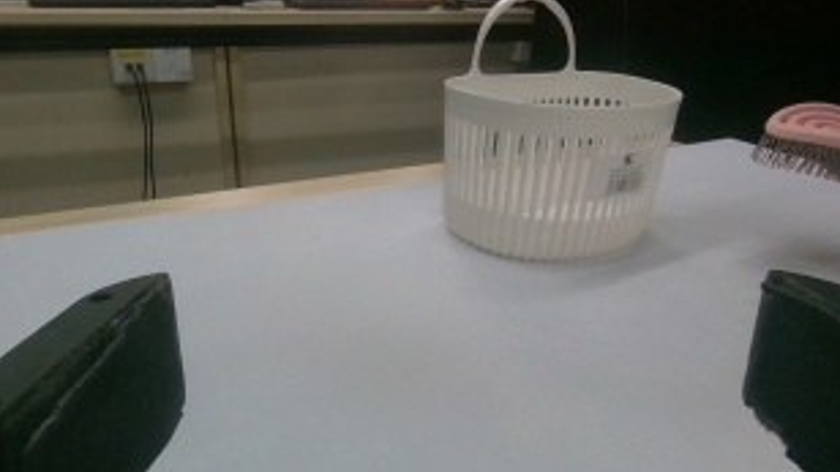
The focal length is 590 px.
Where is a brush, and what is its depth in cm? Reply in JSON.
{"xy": [827, 140], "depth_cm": 33.3}
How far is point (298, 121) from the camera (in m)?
1.575
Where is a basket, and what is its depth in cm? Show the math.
Location: (555, 135)
Opposite edges: (445, 104), (661, 162)
Size in the image = √((661 − 445)² + (162 − 104)²) = 224 px
Physical size ≈ 14.1 cm
Distance from the camera = focal length × physical size ÷ size in the image = 590 × 14.1 ÷ 224 = 37.1 cm
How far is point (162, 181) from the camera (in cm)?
143.9
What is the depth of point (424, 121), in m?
1.733
